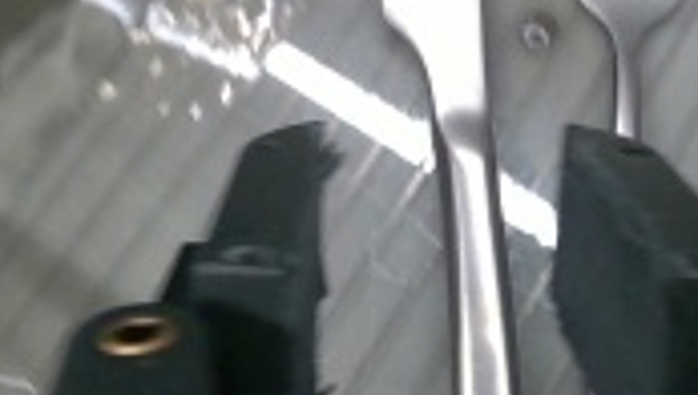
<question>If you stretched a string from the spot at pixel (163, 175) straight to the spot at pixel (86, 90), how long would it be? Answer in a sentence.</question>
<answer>The distance of the spot at pixel (163, 175) from the spot at pixel (86, 90) is about 2.6 cm.</answer>
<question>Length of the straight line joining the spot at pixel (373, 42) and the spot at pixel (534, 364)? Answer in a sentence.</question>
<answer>The spot at pixel (373, 42) and the spot at pixel (534, 364) are 7.3 cm apart.</answer>
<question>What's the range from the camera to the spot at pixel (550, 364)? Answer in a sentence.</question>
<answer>The spot at pixel (550, 364) sits 16.4 cm from the camera.</answer>
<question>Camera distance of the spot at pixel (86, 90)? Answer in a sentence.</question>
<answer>The spot at pixel (86, 90) appears at a camera distance of 18.5 cm.</answer>
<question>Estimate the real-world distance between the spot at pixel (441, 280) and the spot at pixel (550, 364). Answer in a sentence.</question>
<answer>The estimated distance from the spot at pixel (550, 364) to the spot at pixel (441, 280) is 2.5 cm.</answer>
